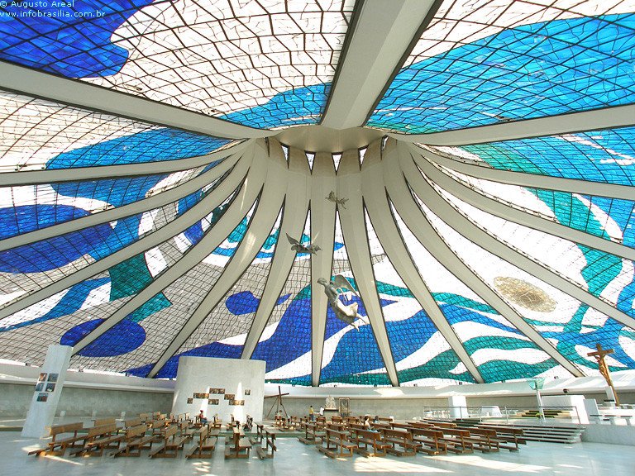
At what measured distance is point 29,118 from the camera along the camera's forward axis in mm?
11789

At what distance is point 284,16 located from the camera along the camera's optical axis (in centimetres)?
951

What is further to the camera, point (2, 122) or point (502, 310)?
point (502, 310)

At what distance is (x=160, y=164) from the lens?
17297 mm

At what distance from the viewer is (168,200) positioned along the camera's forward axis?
20.3 m

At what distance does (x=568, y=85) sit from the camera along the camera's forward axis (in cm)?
1180

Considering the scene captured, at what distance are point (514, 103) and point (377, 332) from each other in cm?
2141

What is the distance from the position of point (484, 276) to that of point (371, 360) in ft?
43.1

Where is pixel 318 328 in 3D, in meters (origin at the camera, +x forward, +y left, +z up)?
(31.22, -0.10, -7.14)

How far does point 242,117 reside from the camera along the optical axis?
15523mm

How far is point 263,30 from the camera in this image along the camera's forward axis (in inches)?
394

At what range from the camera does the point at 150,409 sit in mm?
31547

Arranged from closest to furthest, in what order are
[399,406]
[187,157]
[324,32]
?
[324,32]
[187,157]
[399,406]

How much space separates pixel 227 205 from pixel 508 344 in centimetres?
2130

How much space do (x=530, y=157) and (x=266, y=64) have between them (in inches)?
453

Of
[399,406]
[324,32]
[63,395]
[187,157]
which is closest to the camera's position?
[324,32]

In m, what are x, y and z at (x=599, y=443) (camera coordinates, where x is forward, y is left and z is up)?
(17.58, -12.54, -9.12)

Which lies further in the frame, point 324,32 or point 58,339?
point 58,339

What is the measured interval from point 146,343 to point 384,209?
63.0 feet

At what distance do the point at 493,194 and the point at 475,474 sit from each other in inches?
576

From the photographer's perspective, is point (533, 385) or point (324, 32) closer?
point (324, 32)

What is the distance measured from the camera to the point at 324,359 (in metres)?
33.6

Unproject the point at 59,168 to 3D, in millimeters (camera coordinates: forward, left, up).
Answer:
(15008, 9764, 2617)
